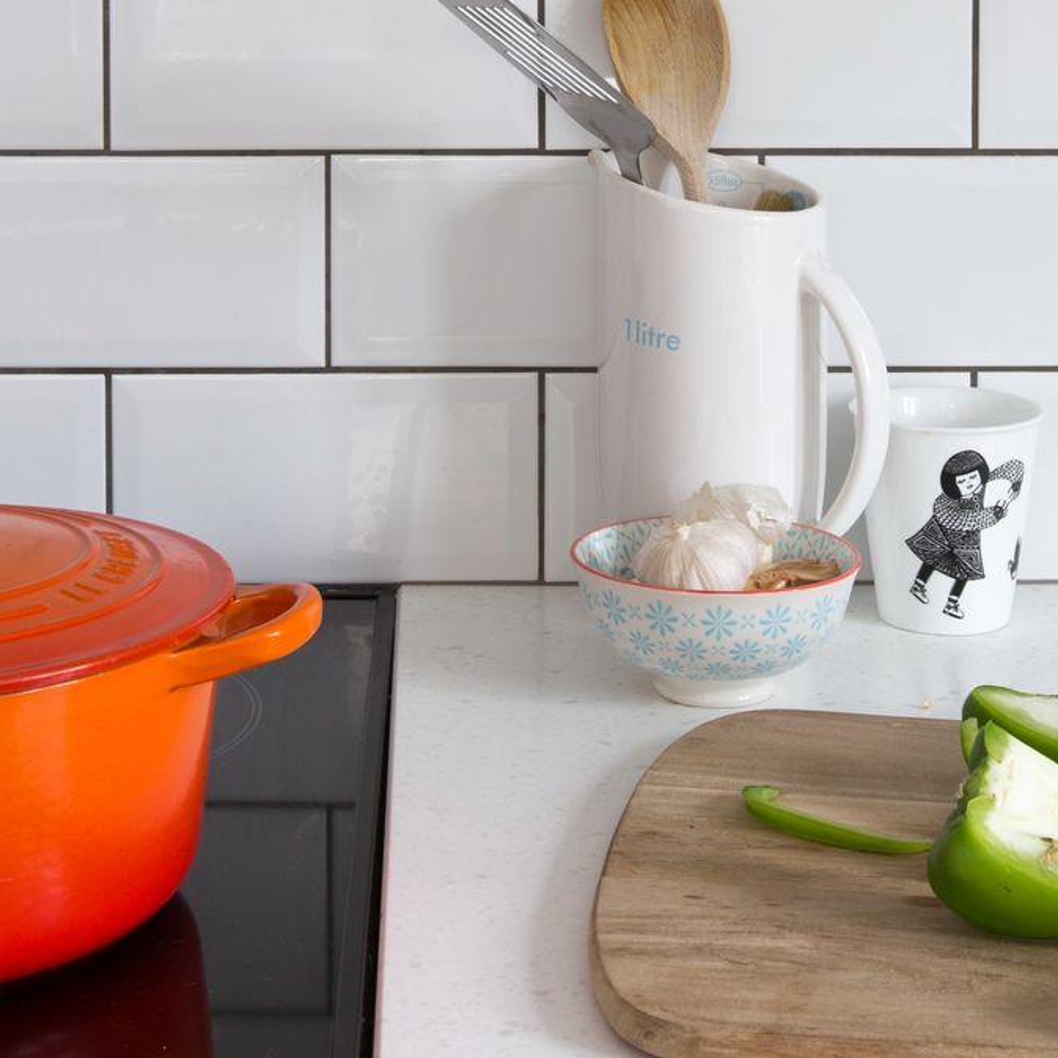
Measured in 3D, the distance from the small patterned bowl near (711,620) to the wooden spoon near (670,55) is 0.30 metres.
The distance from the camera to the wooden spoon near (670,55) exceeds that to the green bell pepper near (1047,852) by 0.34 metres.
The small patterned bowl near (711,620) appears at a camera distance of 1.16 metres.
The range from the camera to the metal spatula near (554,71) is 1.23 metres.
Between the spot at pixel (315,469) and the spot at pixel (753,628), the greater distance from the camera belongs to the spot at pixel (315,469).
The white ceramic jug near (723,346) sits 1.27 metres from the camera.
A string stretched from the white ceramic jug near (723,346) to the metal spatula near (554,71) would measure 0.15 metres.
